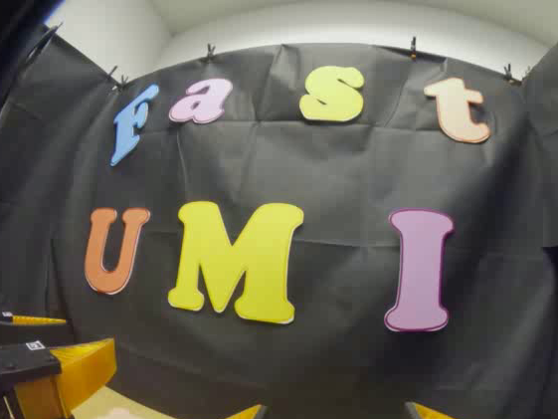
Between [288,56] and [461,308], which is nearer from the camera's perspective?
[461,308]

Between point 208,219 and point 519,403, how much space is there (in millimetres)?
1100

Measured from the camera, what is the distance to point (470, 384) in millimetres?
632

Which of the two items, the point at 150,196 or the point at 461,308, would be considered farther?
the point at 150,196

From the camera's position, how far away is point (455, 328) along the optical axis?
2.284 feet

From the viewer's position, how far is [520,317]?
2.181 feet

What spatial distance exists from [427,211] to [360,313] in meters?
0.35

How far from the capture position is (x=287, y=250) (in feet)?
2.77

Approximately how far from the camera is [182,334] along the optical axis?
33.57 inches

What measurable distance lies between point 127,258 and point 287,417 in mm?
757

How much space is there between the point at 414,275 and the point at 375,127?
0.50 metres

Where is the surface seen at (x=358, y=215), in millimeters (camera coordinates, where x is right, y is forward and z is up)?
(206, 838, -13)

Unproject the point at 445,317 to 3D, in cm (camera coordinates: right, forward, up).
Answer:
(41.2, 69.2, -29.0)

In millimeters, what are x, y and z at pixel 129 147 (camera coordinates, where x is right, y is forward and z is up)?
(-585, 1179, 308)

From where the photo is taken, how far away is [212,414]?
0.75 m

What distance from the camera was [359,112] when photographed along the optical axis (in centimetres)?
95.9

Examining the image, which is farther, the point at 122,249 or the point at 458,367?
the point at 122,249

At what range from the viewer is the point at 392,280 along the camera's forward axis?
2.466 feet

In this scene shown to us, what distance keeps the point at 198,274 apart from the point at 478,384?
2.814 feet

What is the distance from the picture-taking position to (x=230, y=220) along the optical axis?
0.92 metres

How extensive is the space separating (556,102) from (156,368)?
65.05 inches
